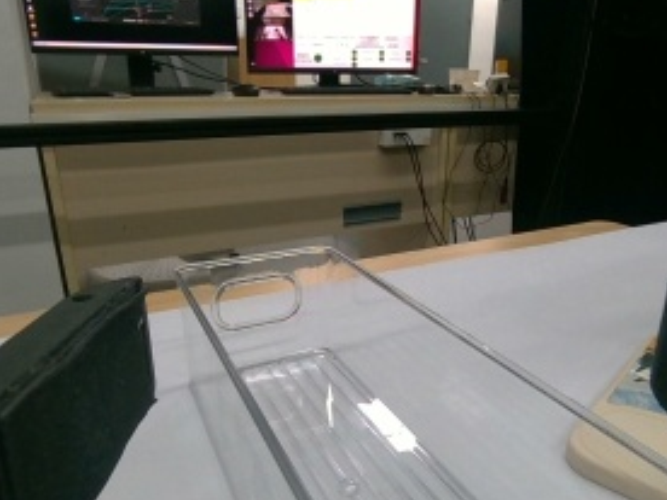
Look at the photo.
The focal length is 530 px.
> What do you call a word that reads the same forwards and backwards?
A palindrome
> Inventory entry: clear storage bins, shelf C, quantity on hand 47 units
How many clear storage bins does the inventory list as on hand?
47 units
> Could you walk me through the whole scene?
A transparent plastic container sits on a white-covered table, with a dark boxy object to its left and a rounded beige board at the right edge. Behind the table, a dark horizontal bar crosses the view in front of a desk with two lit monitors. Cables hang down near the desk on the right.
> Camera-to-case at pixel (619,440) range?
0.5 ft
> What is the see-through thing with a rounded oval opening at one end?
It is a clear plastic bin with a handle hole.
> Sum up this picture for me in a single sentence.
A clear plastic bin rests on a white-topped table in a workspace with computer screens in the background.
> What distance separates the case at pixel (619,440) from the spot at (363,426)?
0.5 ft
